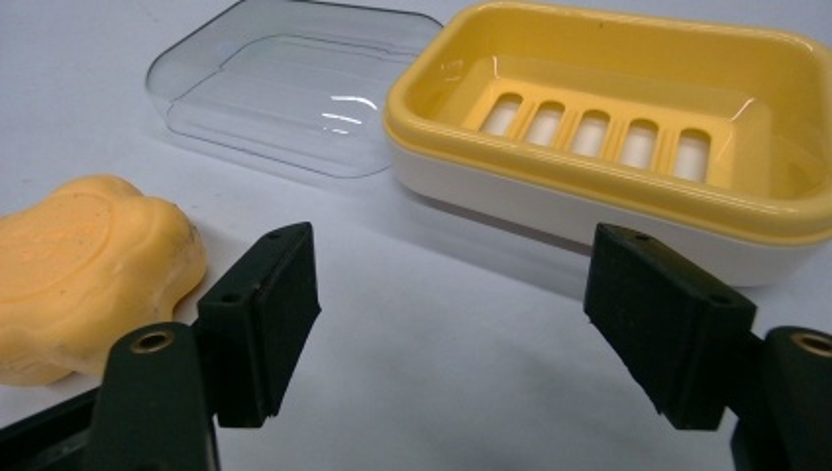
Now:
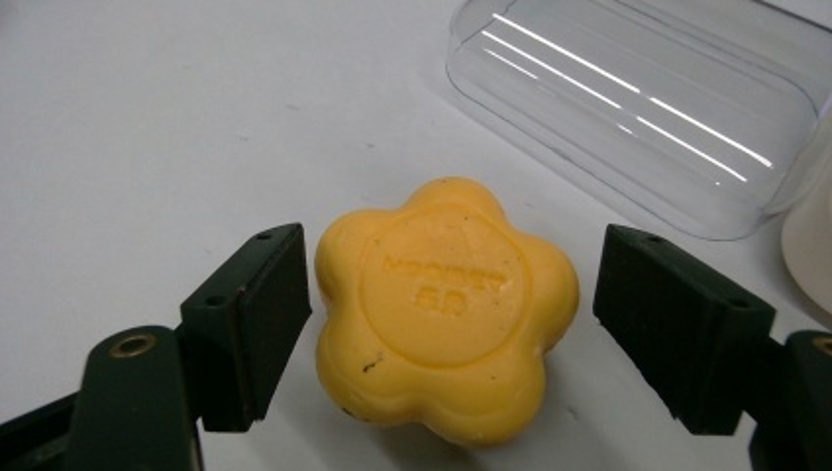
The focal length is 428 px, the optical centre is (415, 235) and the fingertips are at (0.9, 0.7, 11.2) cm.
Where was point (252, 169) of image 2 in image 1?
out of view
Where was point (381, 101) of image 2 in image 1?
[105, 156]
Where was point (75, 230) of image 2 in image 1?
out of view
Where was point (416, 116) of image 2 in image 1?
[133, 158]
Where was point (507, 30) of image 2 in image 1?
[220, 80]
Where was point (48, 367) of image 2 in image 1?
out of view
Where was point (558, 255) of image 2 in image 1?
[152, 202]
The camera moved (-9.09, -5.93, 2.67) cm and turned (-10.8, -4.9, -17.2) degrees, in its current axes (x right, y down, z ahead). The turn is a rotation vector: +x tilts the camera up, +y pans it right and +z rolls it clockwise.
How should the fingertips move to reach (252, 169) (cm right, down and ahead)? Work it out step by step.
Match in image 1: out of view, so can't triangulate
Estimated depth ~ 15.1 cm
Right of the camera = (x - centre x) * depth / focal length = (252 - 415) * 15.1 / 428 = -5.8 cm
Down from the camera = (y - centre y) * depth / focal length = (169 - 235) * 15.1 / 428 = -2.3 cm
From the fingertips = (right, down, depth) - fingertips = (-5.8, -2.3, 15.1) - (0.9, 0.7, 11.2) = (-6.7, -3.0, 3.9) cm
Between the fingers? no
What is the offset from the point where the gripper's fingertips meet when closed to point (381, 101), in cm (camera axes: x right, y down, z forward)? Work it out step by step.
Match in image 1: (105, 156)
Lens distortion: small
Corrected for the turn = (105, 156) rotated by (10.8, 4.9, 17.2) degrees = (186, -10)
Disparity in x = 186 - 381 = -195 px
Pixels from centre = 186 - 415 = -229 px
Depth = (focal length * move right - pixels from centre * move ahead) / disparity = (428 * (-9.09) - (-229) * 2.67) / (-195) = (-3890.52 - (-611.43)) / (-195) = -3279.09 / (-195) = 16.8 cm
Right of the camera = (x - centre x) * depth / focal length = (381 - 415) * 16.8 / 428 = -1.3 cm
Down from the camera = (y - centre y) * depth / focal length = (101 - 235) * 16.8 / 428 = -5.3 cm
From the fingertips = (right, down, depth) - fingertips = (-1.3, -5.3, 16.8) - (0.9, 0.7, 11.2) = (-2.2, -6.0, 5.6) cm
Between the fingers? no
